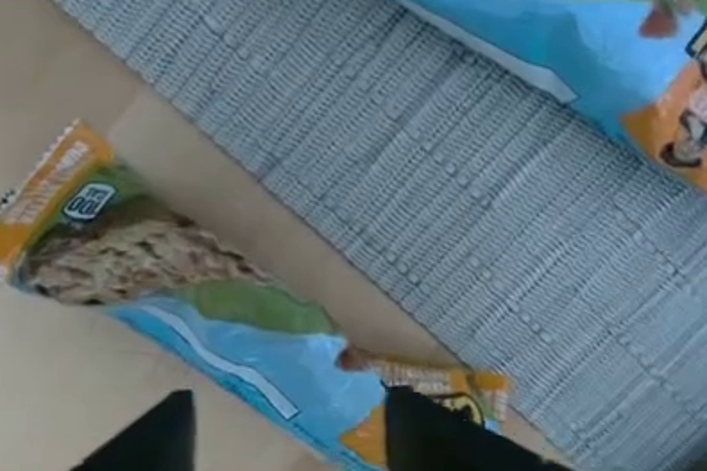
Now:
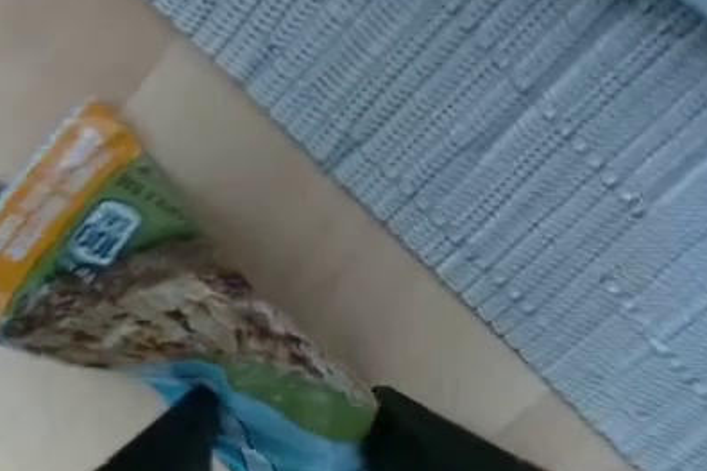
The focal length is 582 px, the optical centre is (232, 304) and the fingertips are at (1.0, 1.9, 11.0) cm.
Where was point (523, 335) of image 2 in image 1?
[414, 301]
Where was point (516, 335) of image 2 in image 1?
[408, 301]
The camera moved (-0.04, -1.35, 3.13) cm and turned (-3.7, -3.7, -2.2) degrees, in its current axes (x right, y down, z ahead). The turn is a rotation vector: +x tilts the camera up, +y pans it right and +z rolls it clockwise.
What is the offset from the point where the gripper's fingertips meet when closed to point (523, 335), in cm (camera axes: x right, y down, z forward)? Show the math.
Same point in image 1: (414, 301)
Lens distortion: small
Without the rotation = (414, 301) rotated by (3.7, 3.7, 2.2) degrees = (457, 271)
Parallax in x = 457 - 523 = -66 px
Pixels from centre = 457 - 232 = 225 px
Depth = (focal length · move right - pixels from centre · move ahead) / parallax = (582 · (-0.04) - 225 · 3.13) / (-66) = (-23.28 - 704.25) / (-66) = -727.53 / (-66) = 11.0 cm
Right of the camera = (x - centre x) · depth / focal length = (523 - 232) · 11.0 / 582 = 5.5 cm
Down from the camera = (y - centre y) · depth / focal length = (335 - 304) · 11.0 / 582 = 0.6 cm
Offset = (right, down, depth) - fingertips = (5.5, 0.6, 11.0) - (1.0, 1.9, 11.0) = (4.5, -1.3, 0.0) cm
Between the fingers? maybe
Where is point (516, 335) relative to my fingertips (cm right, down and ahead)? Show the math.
Same point in image 1: (408, 301)
Lens distortion: small
Without the rotation = (408, 301) rotated by (3.7, 3.7, 2.2) degrees = (451, 271)
Parallax in x = 451 - 516 = -65 px
Pixels from centre = 451 - 232 = 219 px
Depth = (focal length · move right - pixels from centre · move ahead) / parallax = (582 · (-0.04) - 219 · 3.13) / (-65) = (-23.28 - 685.47) / (-65) = -708.75 / (-65) = 10.9 cm
Right of the camera = (x - centre x) · depth / focal length = (516 - 232) · 10.9 / 582 = 5.3 cm
Down from the camera = (y - centre y) · depth / focal length = (335 - 304) · 10.9 / 582 = 0.6 cm
Offset = (right, down, depth) - fingertips = (5.3, 0.6, 10.9) - (1.0, 1.9, 11.0) = (4.3, -1.3, -0.1) cm
Between the fingers? maybe
